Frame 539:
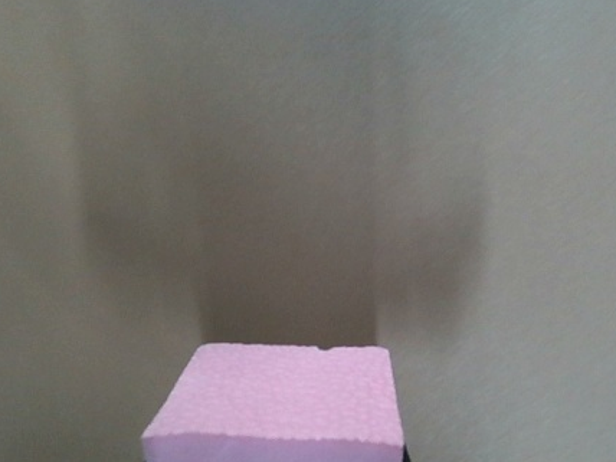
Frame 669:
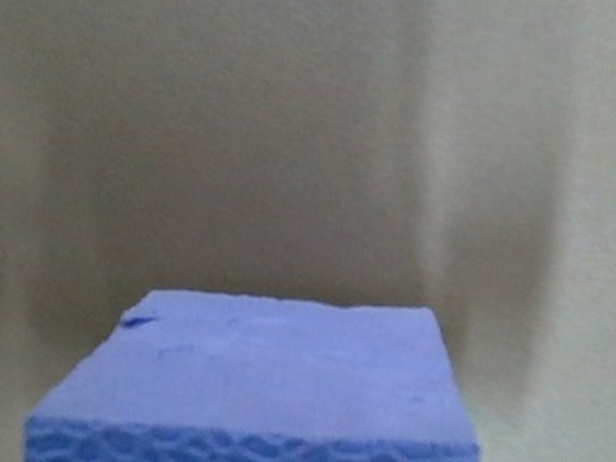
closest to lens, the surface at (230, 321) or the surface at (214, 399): surface at (214, 399)
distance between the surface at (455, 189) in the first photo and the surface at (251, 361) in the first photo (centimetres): 9.1
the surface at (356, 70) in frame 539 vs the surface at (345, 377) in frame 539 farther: surface at (356, 70) in frame 539
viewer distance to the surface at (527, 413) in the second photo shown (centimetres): 16.7
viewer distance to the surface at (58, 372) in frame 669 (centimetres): 17.0
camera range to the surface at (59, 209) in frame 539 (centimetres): 21.9
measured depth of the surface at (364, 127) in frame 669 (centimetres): 15.6
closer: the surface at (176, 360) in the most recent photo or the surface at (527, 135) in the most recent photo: surface at (176, 360) in the most recent photo
